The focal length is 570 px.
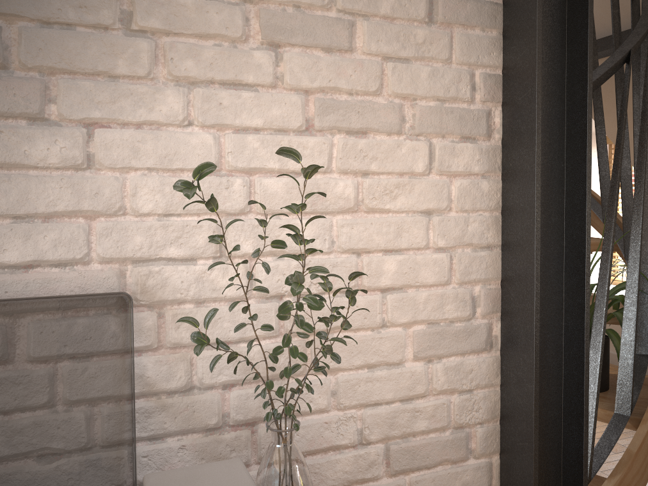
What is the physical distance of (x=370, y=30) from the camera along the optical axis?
101cm

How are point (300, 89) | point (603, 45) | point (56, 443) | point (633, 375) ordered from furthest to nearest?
point (603, 45)
point (633, 375)
point (300, 89)
point (56, 443)

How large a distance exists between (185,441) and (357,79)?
2.24 ft

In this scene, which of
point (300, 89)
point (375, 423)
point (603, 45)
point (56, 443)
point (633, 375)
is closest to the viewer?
point (56, 443)

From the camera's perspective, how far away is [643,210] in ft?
5.47

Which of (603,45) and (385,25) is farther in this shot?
(603,45)

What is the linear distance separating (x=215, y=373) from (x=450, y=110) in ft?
2.13

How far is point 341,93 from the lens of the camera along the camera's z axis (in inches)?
39.3

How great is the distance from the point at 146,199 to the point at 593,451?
1399 mm

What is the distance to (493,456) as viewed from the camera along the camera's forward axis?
1.18 metres

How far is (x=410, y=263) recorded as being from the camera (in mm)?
1074

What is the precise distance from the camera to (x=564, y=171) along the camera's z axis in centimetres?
115

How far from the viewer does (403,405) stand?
1090 millimetres

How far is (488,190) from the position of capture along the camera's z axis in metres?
1.13

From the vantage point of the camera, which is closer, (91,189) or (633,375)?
(91,189)

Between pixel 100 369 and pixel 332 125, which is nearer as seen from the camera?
pixel 100 369

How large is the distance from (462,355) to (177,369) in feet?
1.81

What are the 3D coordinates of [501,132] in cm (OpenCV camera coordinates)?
(36, -22, 113)

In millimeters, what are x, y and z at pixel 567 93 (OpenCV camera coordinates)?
(492, -303, 1132)

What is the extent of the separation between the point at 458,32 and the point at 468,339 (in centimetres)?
60

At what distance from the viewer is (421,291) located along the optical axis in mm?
1087

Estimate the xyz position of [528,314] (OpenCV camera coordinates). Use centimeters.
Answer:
(39, 14, 109)

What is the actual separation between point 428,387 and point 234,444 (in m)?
0.38
